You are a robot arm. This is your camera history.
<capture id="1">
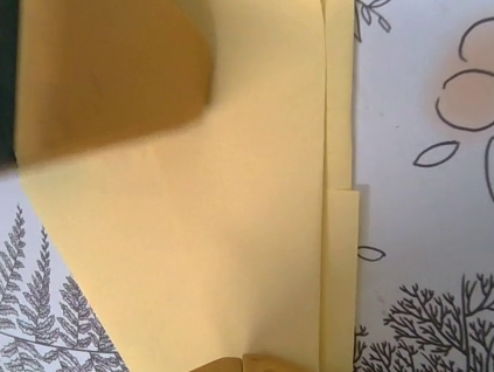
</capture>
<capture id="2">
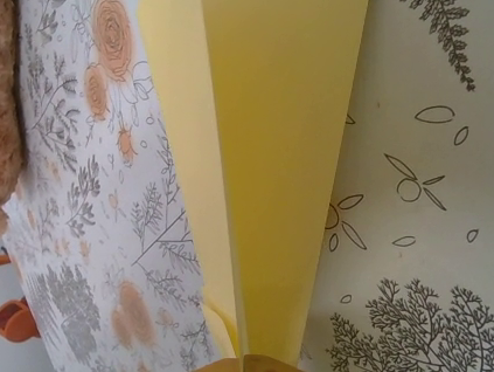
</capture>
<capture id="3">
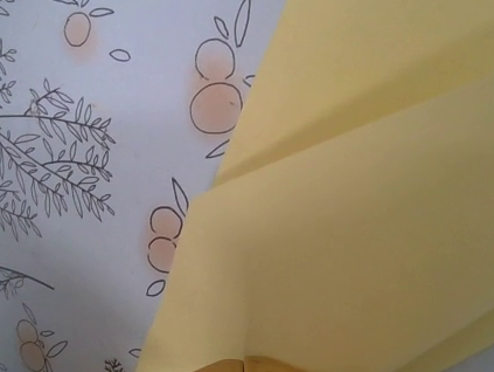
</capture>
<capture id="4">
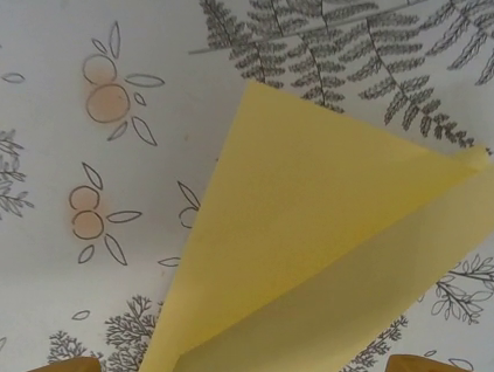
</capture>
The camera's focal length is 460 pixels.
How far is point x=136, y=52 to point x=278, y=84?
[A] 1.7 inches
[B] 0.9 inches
[A]
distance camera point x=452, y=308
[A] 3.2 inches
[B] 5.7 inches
[B]
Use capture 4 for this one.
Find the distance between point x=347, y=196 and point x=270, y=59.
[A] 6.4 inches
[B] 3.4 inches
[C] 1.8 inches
[C]
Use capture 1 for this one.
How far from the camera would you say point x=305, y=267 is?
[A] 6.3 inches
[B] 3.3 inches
[B]
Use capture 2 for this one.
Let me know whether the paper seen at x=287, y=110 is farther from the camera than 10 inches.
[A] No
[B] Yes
[A]
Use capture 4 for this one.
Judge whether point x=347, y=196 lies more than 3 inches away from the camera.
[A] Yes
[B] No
[A]
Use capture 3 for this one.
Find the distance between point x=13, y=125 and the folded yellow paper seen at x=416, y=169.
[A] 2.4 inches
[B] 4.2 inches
[B]
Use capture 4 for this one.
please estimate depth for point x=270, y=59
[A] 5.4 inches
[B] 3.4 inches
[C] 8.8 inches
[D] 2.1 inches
[A]
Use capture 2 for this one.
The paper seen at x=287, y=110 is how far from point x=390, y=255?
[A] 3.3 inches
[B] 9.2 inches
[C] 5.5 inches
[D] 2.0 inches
[D]
